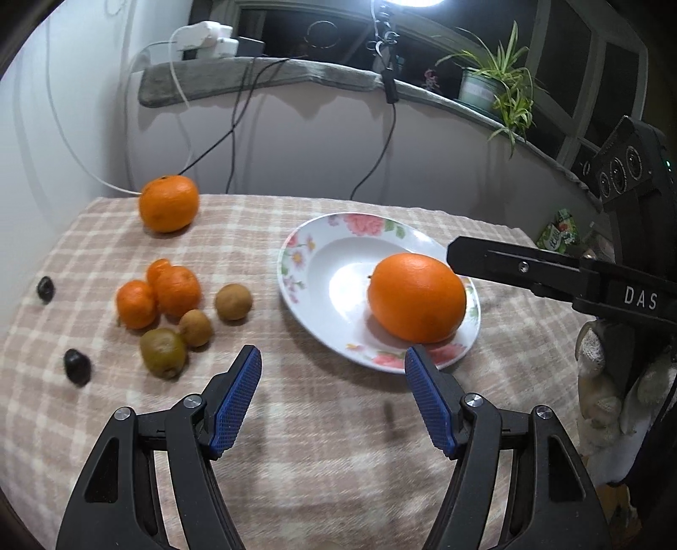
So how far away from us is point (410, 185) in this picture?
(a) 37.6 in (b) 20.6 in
b
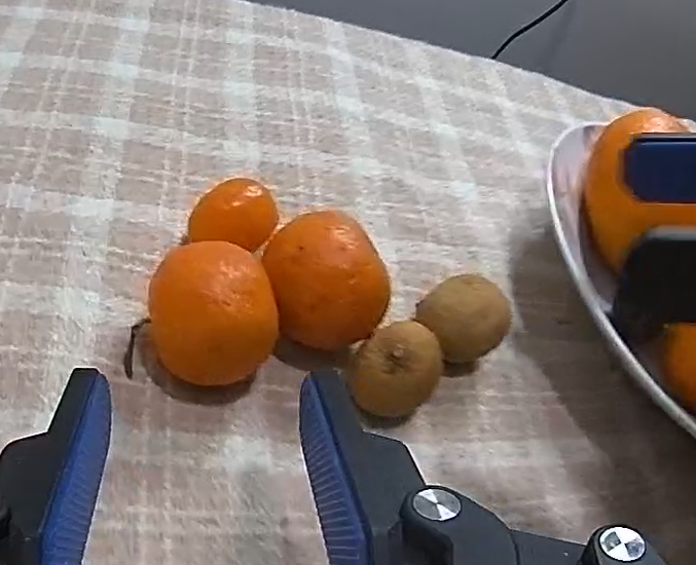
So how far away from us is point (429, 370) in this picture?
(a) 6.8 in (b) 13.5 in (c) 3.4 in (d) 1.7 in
a
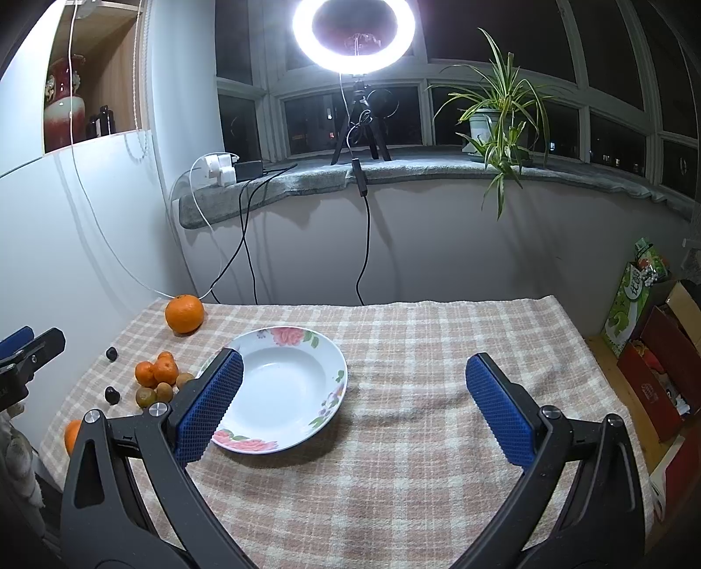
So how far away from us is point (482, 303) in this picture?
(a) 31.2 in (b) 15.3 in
b
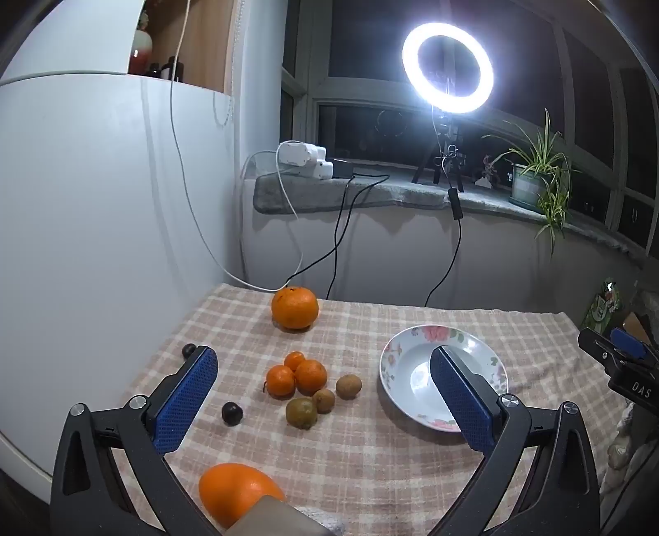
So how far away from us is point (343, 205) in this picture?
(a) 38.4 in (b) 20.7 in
b
